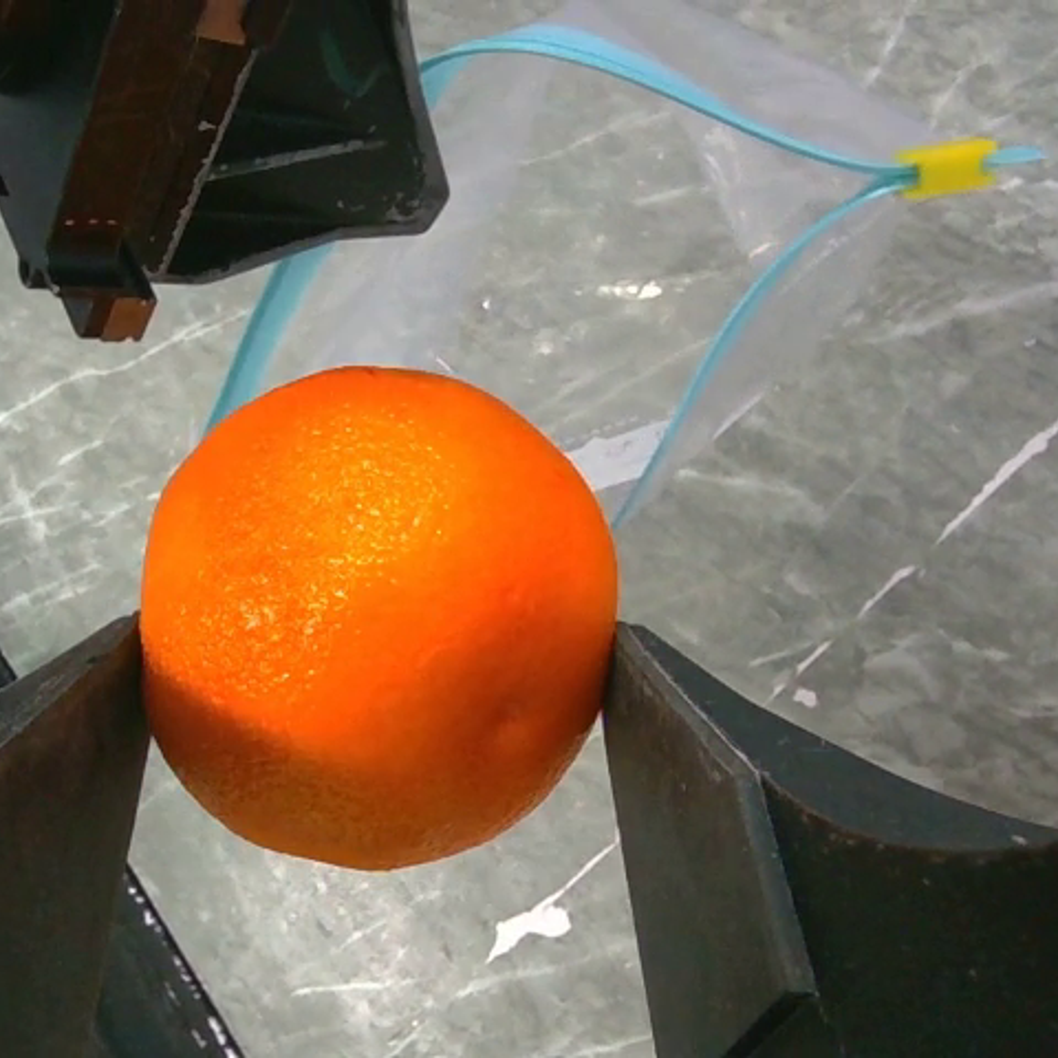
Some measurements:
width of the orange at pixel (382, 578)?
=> 7 cm
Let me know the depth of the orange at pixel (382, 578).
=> 12 cm
